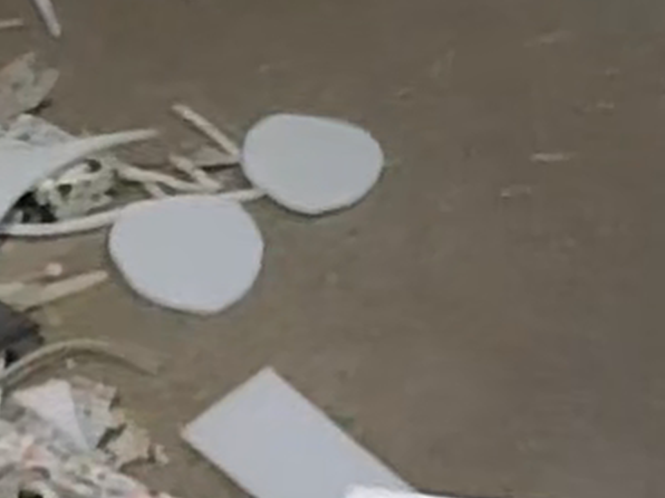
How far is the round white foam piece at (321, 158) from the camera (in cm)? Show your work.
Edges: (240, 163), (385, 163)
Actual size: about 16.4 cm
Apparent size = 385 - 240 = 145 px
Focal length: about 1280 px
Distance = focal length * actual size / apparent size = 1280 * 16.4 / 145 = 144.8 cm
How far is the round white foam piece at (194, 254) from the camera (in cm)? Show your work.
Edges: (107, 248), (264, 248)
Actual size: about 16.1 cm
Apparent size = 264 - 107 = 157 px
Distance = focal length * actual size / apparent size = 1280 * 16.1 / 157 = 131.3 cm
